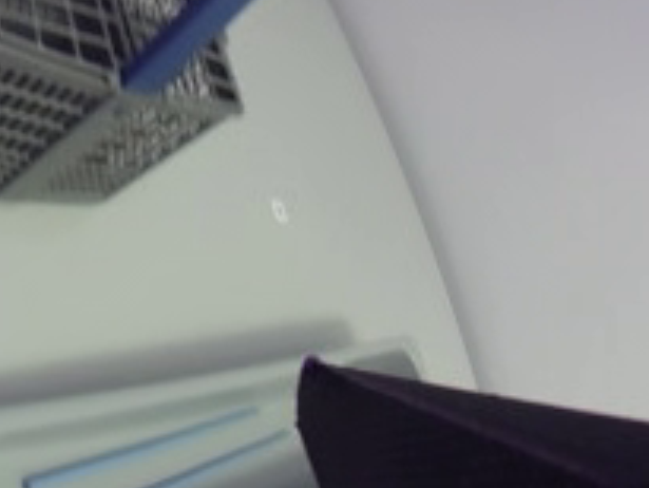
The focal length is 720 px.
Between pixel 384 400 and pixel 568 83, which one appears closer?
pixel 384 400

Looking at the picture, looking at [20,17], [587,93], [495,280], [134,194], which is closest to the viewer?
[20,17]

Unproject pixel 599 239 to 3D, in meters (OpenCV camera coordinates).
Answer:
(0.284, -0.001, 0.697)

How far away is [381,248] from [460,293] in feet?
0.478

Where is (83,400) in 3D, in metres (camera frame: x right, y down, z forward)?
(-0.105, 0.072, 0.306)

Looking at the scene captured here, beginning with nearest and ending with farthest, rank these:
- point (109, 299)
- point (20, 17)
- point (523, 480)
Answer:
point (523, 480), point (20, 17), point (109, 299)

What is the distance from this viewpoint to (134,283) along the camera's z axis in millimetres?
414

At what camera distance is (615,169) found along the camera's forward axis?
68.9cm

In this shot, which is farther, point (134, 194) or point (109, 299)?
point (134, 194)

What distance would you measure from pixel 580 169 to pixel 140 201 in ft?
1.533

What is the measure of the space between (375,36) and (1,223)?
0.597m

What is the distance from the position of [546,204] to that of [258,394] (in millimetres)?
427

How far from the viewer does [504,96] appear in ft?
2.484

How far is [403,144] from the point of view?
2.715 ft

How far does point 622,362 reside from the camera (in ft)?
2.229

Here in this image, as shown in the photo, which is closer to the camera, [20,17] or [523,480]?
[523,480]

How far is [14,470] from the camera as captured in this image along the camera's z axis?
30.1cm

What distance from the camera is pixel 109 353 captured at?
379 millimetres

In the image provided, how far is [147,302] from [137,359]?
39mm

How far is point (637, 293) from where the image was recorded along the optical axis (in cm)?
67.4

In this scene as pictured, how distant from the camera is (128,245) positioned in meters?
0.423

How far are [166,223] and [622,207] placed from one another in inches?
18.31

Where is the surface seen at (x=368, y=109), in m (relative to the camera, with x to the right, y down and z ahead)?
(0.053, -0.148, 0.802)
